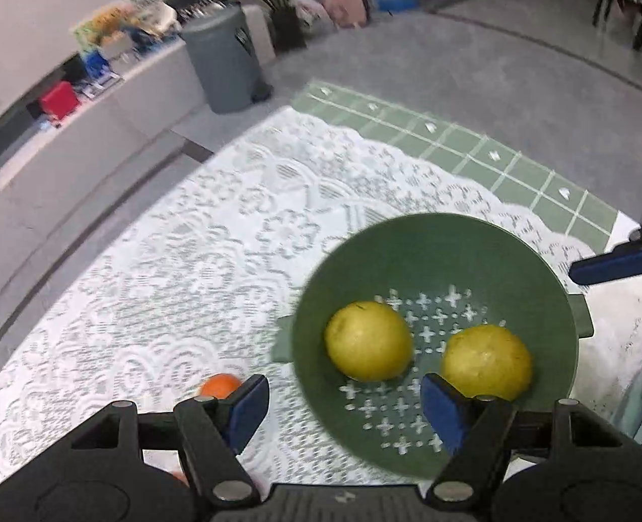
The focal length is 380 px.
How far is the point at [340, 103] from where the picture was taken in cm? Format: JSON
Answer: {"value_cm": 55}
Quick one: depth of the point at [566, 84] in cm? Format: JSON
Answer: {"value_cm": 124}
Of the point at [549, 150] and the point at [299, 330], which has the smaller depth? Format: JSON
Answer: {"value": "point at [299, 330]"}
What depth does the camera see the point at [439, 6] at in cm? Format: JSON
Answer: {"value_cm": 191}
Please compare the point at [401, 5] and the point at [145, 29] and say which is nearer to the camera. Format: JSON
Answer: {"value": "point at [145, 29]"}
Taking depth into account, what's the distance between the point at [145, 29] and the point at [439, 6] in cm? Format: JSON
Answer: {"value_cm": 173}
